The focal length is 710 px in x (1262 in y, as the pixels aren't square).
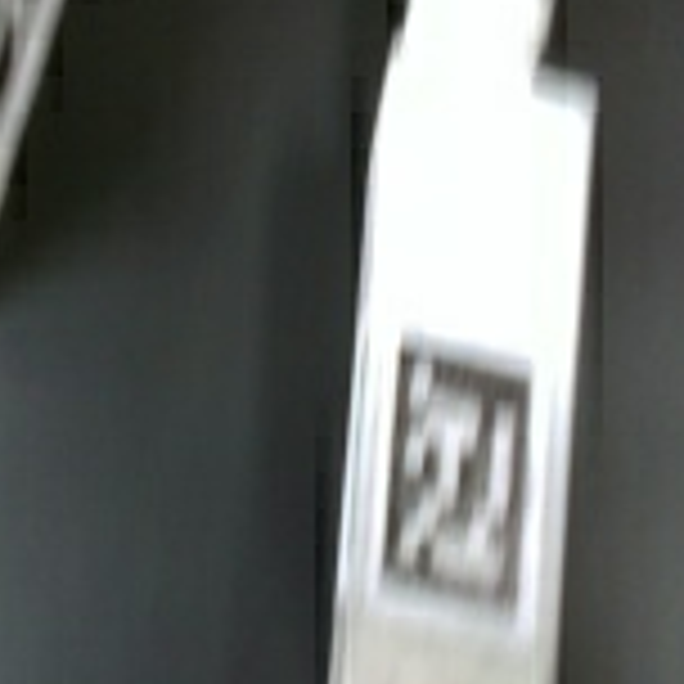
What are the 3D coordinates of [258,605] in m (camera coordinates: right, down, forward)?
(-0.015, 0.027, 0.128)

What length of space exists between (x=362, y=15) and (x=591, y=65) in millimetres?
45

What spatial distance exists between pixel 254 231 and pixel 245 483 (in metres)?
0.027

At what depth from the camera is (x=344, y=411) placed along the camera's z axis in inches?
5.22

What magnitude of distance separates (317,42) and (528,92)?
0.151 ft

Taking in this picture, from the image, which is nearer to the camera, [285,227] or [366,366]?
[366,366]

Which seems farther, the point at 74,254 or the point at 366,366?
the point at 74,254

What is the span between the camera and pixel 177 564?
0.419ft

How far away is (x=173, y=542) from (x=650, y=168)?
10.0 cm

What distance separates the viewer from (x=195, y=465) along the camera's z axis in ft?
0.425

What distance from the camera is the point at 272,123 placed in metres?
0.137

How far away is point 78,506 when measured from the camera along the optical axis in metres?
0.127

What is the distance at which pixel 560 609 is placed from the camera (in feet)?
0.433

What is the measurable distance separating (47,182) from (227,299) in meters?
0.036

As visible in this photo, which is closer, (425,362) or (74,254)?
(425,362)

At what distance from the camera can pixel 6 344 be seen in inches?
5.09

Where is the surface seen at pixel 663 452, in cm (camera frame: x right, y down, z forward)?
(6.1, 1.2, 13.6)

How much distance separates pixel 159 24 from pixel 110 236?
2.5 cm

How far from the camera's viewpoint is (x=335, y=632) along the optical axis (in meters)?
0.129

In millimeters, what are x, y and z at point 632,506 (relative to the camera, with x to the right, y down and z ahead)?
(54, 17, 135)

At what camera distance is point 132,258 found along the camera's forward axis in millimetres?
132
